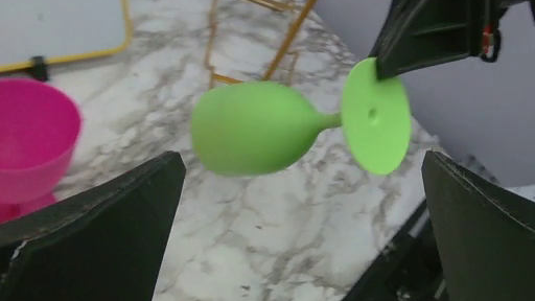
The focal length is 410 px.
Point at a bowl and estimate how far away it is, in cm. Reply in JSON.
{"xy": [30, 118], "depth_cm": 34.0}
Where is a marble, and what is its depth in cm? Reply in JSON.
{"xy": [268, 250], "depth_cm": 52.2}
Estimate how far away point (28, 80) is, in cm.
32.1
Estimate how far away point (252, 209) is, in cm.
54.6
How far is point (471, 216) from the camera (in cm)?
10.1
